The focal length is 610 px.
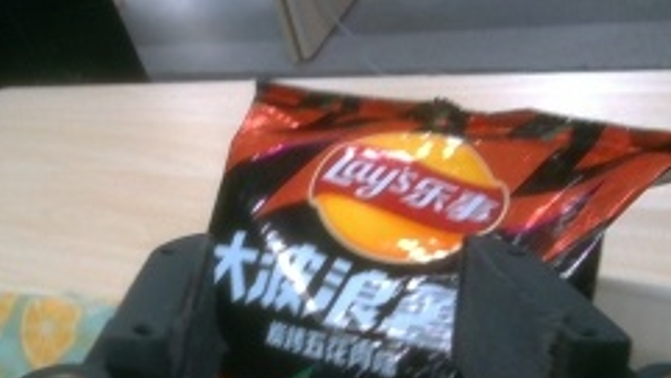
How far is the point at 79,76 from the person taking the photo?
1.437 m

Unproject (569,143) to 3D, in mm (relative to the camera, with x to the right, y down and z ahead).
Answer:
(74, -14, 203)

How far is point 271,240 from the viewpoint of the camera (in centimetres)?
18.9

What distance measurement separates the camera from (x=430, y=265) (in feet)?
0.562

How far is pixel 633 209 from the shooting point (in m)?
0.307

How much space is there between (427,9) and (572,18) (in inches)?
15.32

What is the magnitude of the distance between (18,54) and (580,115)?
1339 mm

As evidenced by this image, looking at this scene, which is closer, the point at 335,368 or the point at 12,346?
the point at 335,368

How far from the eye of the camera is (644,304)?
0.754 feet

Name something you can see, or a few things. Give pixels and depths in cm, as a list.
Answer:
- chips [396, 309]: 16.2 cm

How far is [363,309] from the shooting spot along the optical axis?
0.164 metres

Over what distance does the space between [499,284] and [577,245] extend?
9.2cm

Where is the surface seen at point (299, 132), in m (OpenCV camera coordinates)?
(-0.014, -0.020, 0.223)

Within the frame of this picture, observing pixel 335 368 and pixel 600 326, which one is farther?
pixel 335 368

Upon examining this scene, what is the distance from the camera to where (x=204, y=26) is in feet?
6.723

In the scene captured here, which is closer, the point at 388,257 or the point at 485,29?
the point at 388,257

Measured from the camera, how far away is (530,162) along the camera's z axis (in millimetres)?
201

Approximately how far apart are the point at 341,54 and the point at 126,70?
57.6 cm
